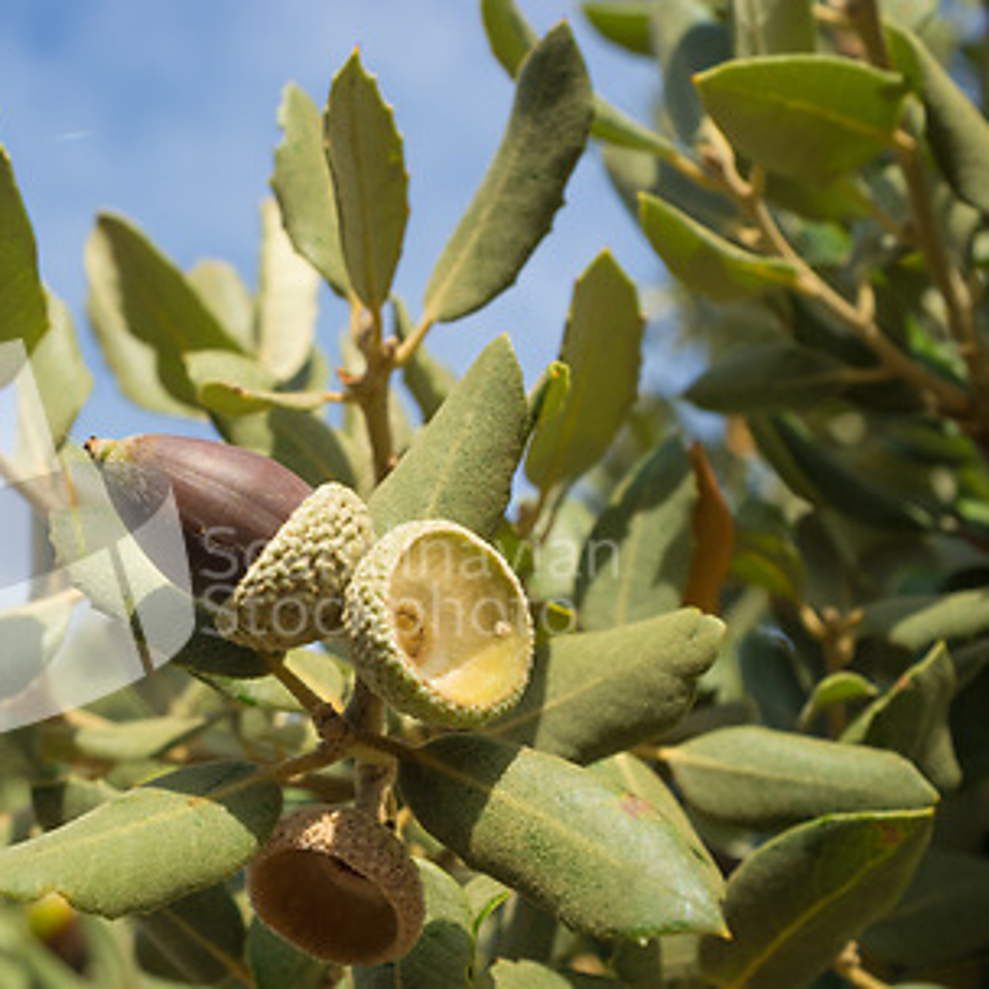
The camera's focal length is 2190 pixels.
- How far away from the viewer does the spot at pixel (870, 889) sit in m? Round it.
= 0.25
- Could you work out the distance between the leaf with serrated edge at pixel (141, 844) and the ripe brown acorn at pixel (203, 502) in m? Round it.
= 0.03
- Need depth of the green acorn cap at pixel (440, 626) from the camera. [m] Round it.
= 0.21
